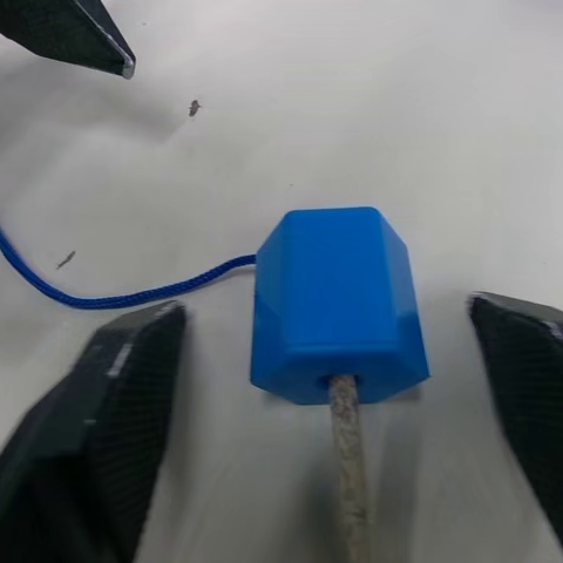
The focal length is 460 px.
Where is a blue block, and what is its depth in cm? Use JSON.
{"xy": [334, 287], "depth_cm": 8.5}
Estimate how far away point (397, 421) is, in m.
0.09
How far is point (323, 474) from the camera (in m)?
0.09
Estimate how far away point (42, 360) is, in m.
0.10
